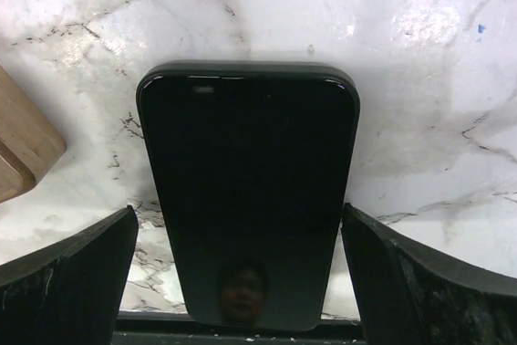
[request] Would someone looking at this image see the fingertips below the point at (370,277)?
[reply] no
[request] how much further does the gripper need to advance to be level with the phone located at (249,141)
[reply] 0.5 cm
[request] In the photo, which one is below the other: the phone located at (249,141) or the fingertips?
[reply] the fingertips
